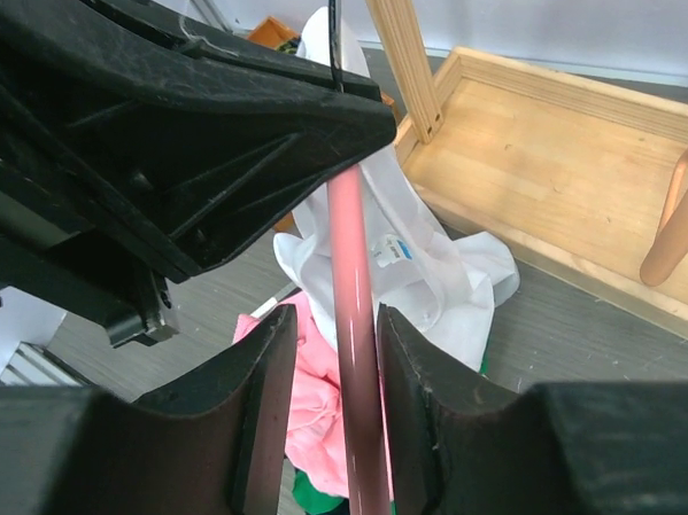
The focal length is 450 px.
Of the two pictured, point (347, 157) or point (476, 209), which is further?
point (476, 209)

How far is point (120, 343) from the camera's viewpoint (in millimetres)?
120

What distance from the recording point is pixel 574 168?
57.9 centimetres

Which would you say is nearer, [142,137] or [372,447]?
[142,137]

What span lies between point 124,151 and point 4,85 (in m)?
0.033

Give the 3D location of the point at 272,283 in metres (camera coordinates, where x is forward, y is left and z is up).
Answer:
(0.672, 0.106, -0.039)

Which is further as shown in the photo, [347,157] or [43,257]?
[347,157]

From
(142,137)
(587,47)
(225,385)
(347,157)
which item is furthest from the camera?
(587,47)

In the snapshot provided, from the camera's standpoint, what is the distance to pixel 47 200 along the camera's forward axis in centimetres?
8.4

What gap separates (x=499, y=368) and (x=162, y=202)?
489mm

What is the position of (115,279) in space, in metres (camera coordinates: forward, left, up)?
(0.120, 0.061, -0.006)

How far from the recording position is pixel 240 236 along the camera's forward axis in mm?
144

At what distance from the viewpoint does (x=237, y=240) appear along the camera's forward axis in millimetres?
144

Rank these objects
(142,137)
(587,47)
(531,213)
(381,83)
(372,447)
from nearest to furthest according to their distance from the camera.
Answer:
(142,137) → (372,447) → (531,213) → (587,47) → (381,83)

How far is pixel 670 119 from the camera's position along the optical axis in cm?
53.2

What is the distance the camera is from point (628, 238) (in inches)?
20.78

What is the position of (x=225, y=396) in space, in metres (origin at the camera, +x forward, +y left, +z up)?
(0.073, 0.019, -0.023)

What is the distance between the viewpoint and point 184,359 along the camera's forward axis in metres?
0.677

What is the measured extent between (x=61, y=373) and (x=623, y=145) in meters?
0.911

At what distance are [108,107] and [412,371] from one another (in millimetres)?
83

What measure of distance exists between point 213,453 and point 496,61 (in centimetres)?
68.7

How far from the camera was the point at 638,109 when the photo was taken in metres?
0.547

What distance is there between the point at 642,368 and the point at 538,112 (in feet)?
1.162
